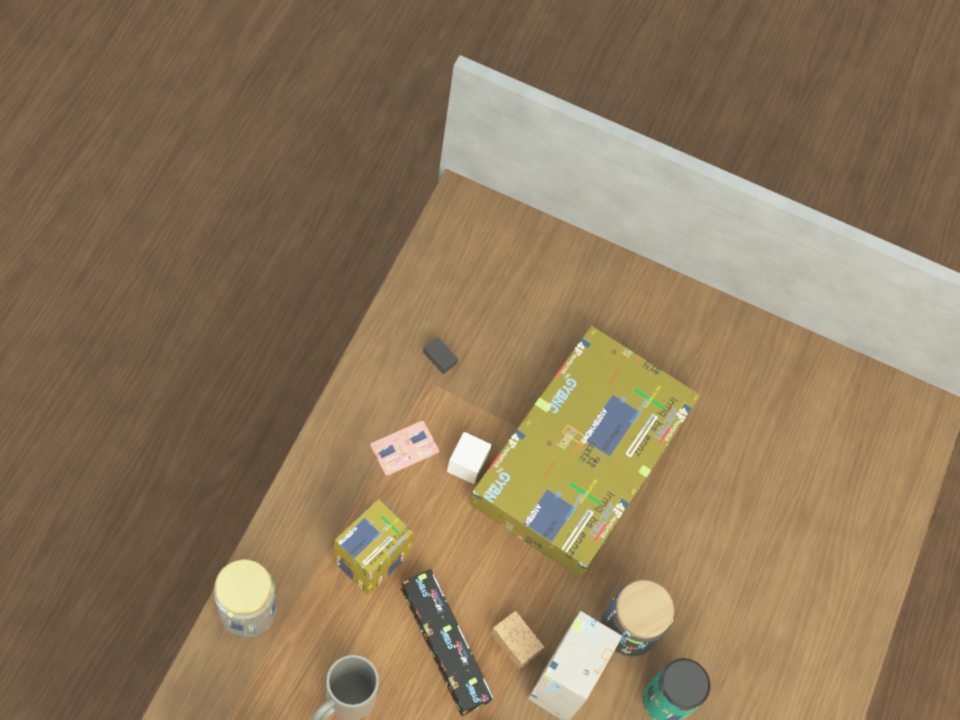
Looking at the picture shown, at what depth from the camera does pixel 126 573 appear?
2.646m

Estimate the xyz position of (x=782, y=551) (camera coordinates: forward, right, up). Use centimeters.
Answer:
(207.0, 43.5, -27.6)

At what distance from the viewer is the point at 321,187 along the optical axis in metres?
3.020

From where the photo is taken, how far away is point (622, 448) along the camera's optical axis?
6.704ft

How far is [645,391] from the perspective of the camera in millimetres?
2083

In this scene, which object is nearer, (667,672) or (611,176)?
(667,672)

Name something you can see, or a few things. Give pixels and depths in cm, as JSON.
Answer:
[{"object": "jar", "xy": [245, 598], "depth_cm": 183.7}]

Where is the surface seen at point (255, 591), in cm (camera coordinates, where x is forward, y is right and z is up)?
(184.2, -28.8, -29.7)

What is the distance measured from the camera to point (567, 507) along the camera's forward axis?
1999mm

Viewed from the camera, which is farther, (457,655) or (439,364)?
(439,364)

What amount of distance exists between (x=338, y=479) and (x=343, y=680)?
0.940ft

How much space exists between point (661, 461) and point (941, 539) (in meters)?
0.989

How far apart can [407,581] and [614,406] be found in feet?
1.282

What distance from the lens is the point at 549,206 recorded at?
7.357ft

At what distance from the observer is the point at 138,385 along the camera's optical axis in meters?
2.799

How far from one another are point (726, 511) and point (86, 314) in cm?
140.4

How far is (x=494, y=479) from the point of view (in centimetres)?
200.5

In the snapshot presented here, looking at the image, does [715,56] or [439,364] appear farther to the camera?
[715,56]
